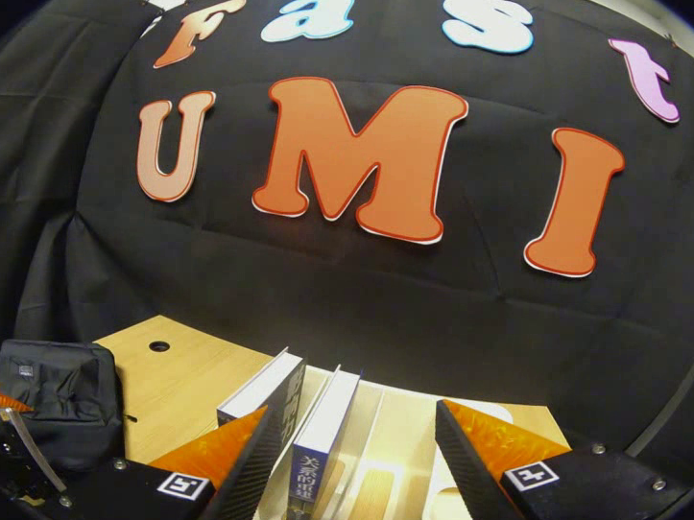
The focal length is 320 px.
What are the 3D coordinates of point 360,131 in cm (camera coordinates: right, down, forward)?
(2.3, -25.1, 49.3)

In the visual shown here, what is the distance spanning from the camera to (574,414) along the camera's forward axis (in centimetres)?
52.3

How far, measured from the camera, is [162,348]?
0.618 metres

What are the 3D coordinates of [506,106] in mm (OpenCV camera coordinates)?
(277, -309, 426)

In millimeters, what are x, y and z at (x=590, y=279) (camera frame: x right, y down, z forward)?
(463, 36, 453)

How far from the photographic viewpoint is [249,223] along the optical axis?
0.601 m

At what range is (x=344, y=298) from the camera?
0.596 metres

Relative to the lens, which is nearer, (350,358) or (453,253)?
(453,253)

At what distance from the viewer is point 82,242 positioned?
2.494 feet

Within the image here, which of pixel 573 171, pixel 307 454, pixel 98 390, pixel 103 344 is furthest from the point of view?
pixel 103 344

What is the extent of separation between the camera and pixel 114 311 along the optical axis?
0.814 meters

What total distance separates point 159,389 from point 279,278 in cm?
36.1

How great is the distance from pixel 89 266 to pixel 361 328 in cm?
91.7

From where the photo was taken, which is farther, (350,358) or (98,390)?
(350,358)

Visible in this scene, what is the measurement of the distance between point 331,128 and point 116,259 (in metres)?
0.779

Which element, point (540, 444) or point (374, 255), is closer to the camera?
point (540, 444)

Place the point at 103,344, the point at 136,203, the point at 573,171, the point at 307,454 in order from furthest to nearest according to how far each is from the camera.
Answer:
the point at 136,203 → the point at 103,344 → the point at 573,171 → the point at 307,454

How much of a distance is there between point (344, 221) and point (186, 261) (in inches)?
16.23

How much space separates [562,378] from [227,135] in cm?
94.0

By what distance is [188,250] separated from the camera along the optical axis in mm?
667

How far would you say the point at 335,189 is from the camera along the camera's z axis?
1.741 feet

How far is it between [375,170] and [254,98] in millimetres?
313

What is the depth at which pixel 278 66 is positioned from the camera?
0.510 m
